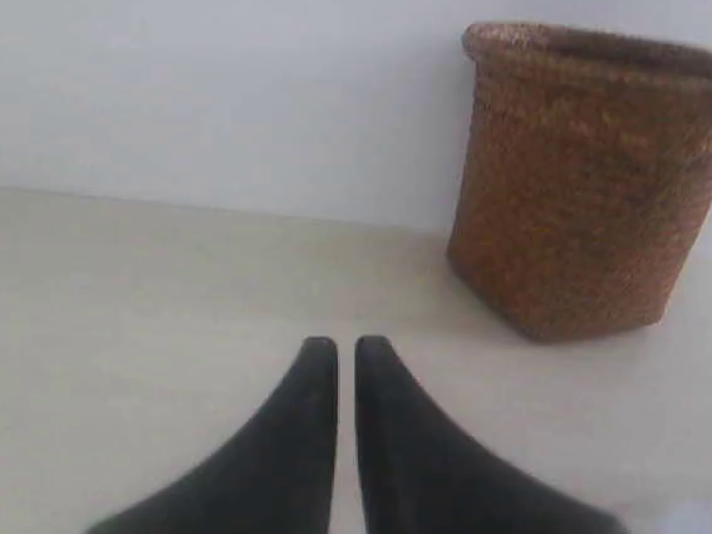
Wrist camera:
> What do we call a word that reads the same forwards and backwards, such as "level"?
A word that reads the same in both directions is called a palindrome.
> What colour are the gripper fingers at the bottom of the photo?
Dark grey or black
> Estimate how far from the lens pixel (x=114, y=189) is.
25.6 inches
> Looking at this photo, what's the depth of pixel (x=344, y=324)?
20.0 inches
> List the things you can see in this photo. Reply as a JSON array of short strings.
["brown basket-like container", "pale flat surface", "white wall", "two dark gripper fingers"]
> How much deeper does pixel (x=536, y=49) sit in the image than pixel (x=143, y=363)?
7.2 inches
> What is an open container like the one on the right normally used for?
It is normally used for holding or storing things.
